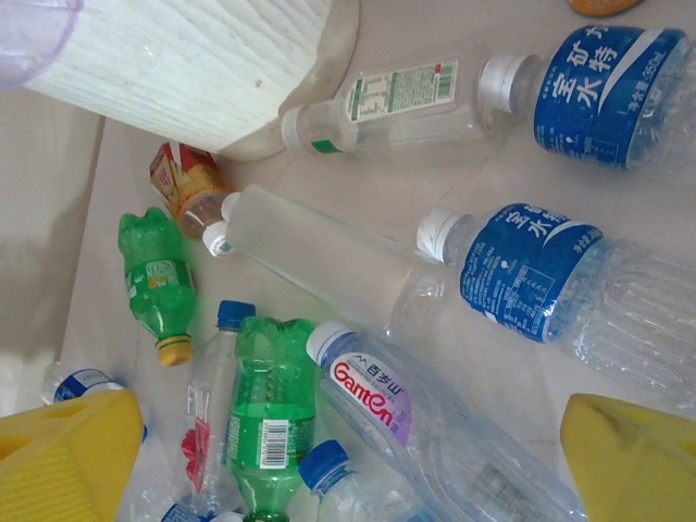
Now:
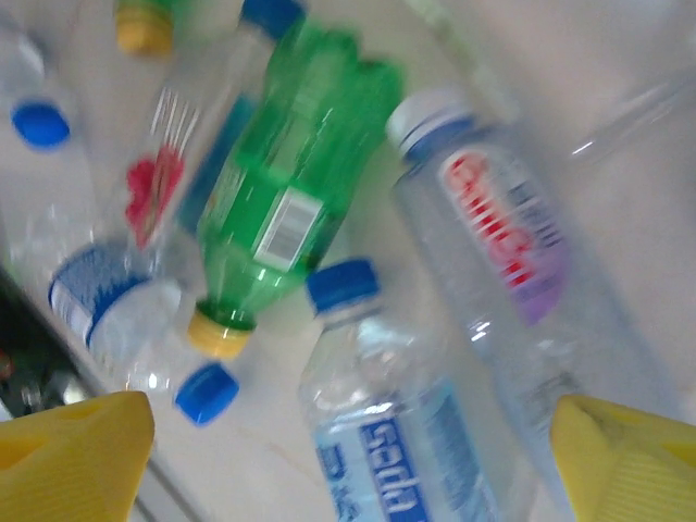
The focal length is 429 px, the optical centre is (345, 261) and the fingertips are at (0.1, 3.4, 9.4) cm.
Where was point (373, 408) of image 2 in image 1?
out of view
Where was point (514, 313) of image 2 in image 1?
[396, 439]
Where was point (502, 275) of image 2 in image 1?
[382, 419]
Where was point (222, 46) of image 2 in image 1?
[212, 345]
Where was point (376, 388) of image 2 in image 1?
out of view
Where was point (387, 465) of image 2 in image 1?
out of view
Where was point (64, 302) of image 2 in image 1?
out of view
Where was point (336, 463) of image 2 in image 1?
out of view
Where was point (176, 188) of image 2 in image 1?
[209, 442]
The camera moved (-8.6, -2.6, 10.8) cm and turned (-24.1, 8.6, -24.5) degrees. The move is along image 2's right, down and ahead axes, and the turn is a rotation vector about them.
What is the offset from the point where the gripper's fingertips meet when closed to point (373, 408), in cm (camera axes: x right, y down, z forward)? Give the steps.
Same point in image 1: out of view, so can't triangulate
Depth by eye ≈ 16.3 cm
Right of the camera = (x - centre x) * depth / focal length = (373 - 345) * 16.3 / 429 = 1.1 cm
Down from the camera = (y - centre y) * depth / focal length = (408 - 261) * 16.3 / 429 = 5.6 cm
From the fingertips = (right, down, depth) - fingertips = (1.1, 5.6, 16.3) - (0.1, 3.4, 9.4) = (1.0, 2.2, 6.9) cm
Would closing now pinch that exact spot? no
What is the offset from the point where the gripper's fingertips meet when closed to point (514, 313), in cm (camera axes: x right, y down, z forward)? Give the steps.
Same point in image 1: (396, 439)
Lens distortion: small
With the camera's turn undone = (396, 439) rotated by (24.1, -8.6, 24.5) degrees = (295, 246)
Shift in x = 295 - 514 = -219 px
Pixels from centre = 295 - 345 = -50 px
Depth = (focal length * move right - pixels from centre * move ahead) / shift = (429 * (-8.6) - (-50) * 10.8) / (-219) = (-3689.4 - (-540)) / (-219) = -3149.4 / (-219) = 14.4 cm
Right of the camera = (x - centre x) * depth / focal length = (514 - 345) * 14.4 / 429 = 5.7 cm
Down from the camera = (y - centre y) * depth / focal length = (313 - 261) * 14.4 / 429 = 1.7 cm
From the fingertips = (right, down, depth) - fingertips = (5.7, 1.7, 14.4) - (0.1, 3.4, 9.4) = (5.6, -1.7, 5.0) cm
Would closing now pinch that exact spot? no
